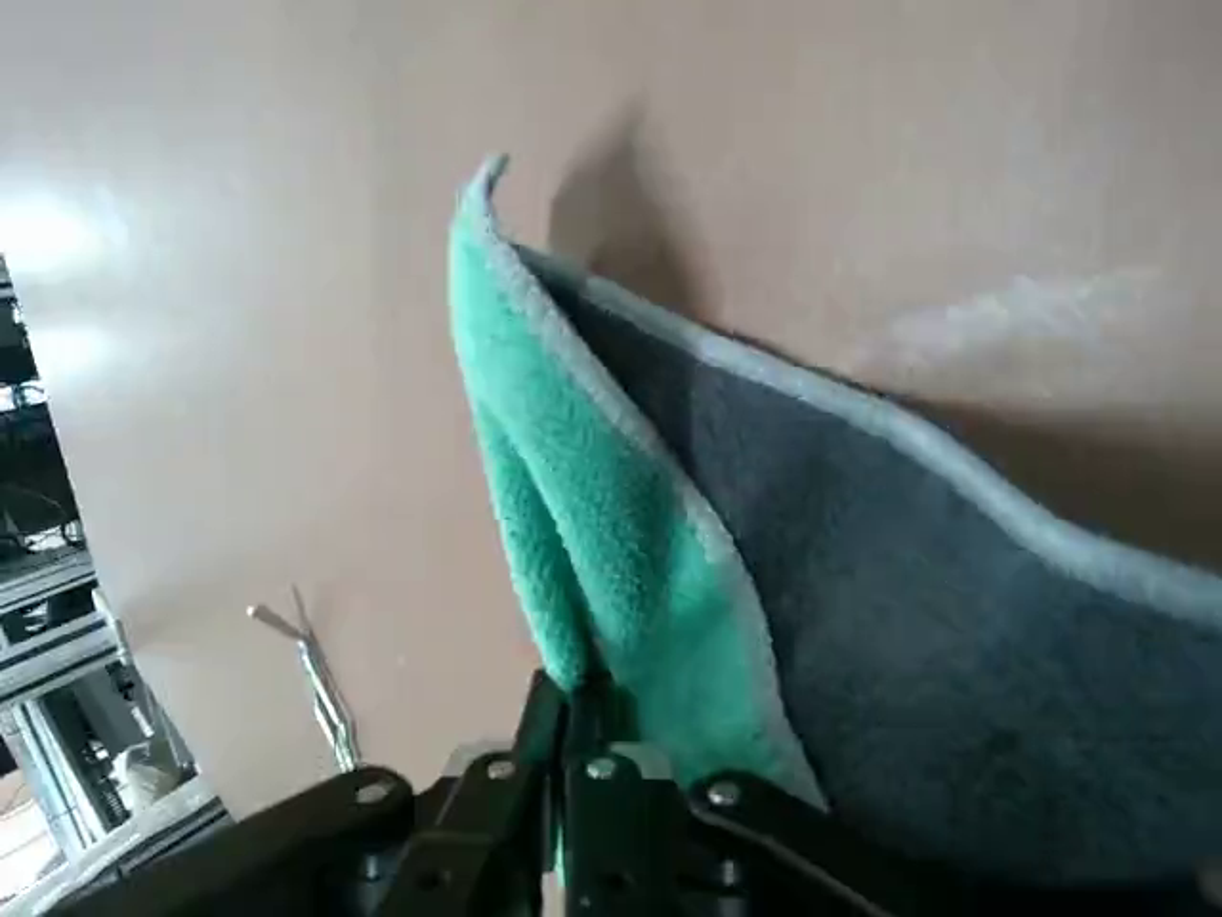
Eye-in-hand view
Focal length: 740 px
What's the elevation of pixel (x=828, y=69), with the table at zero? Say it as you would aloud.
Zero centimetres.
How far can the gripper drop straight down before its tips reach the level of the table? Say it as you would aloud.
Three centimetres.
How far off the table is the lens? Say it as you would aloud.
Eleven centimetres.
